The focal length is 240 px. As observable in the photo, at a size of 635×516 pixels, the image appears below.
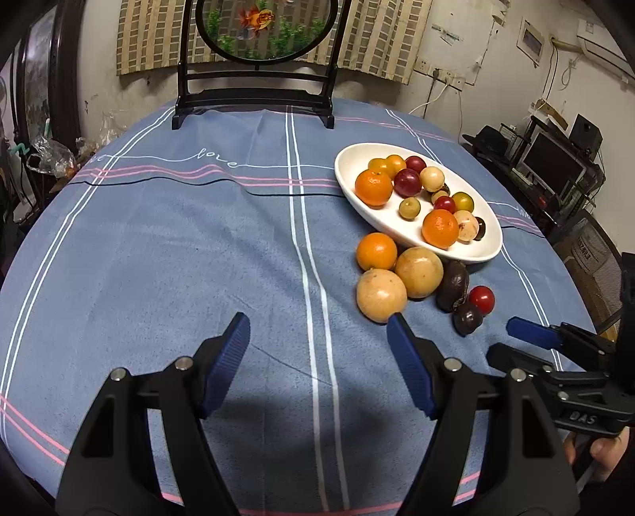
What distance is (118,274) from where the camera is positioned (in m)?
0.168

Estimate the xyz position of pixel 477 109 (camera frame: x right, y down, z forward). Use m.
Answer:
(0.980, -0.873, 1.058)

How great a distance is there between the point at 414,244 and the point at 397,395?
0.443ft

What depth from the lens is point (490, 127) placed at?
0.973 meters

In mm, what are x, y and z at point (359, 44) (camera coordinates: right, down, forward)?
(190, -933, 784)

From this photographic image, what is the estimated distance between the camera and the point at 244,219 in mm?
231

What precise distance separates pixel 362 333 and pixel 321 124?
1.557 ft

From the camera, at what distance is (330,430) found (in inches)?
4.98

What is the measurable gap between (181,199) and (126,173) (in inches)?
5.31

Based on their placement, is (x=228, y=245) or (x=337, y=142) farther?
(x=337, y=142)

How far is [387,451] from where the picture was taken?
0.117 meters

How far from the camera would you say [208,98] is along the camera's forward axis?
436 millimetres

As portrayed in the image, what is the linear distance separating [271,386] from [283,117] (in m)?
0.522

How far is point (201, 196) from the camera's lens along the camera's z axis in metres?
0.245

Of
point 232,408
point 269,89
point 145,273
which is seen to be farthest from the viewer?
point 269,89

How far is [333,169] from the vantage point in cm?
34.1

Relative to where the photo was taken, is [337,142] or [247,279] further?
[337,142]

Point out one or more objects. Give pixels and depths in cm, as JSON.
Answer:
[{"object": "blue striped cloth", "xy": [179, 246], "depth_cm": 20.3}, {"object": "tan fruit", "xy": [381, 295], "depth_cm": 18.0}, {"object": "black-framed goldfish screen", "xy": [258, 48], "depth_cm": 37.7}]
